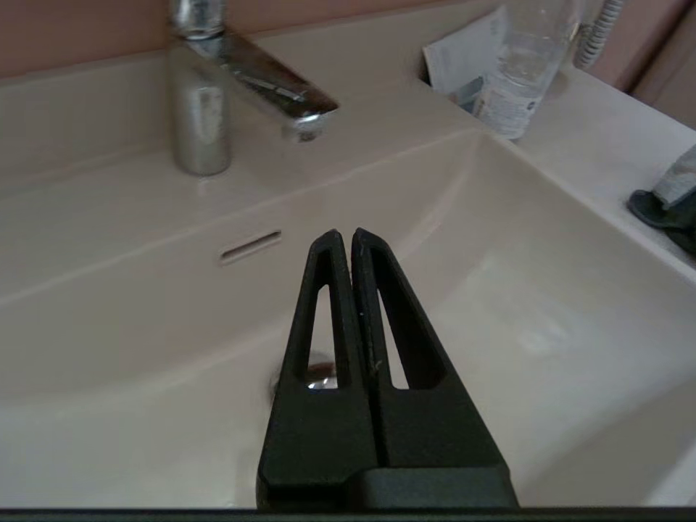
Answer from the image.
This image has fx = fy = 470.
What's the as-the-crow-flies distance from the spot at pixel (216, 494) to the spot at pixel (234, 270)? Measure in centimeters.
Roughly 19.0 cm in a straight line.

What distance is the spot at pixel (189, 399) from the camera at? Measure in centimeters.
The depth is 40.1 cm.

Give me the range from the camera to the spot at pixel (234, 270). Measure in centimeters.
About 43.5 cm.

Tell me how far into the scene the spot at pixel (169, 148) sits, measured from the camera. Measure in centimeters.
I'd say 43.0 cm.

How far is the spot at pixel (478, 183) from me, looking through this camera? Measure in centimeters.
I'd estimate 53.3 cm.

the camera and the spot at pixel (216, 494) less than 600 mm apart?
yes

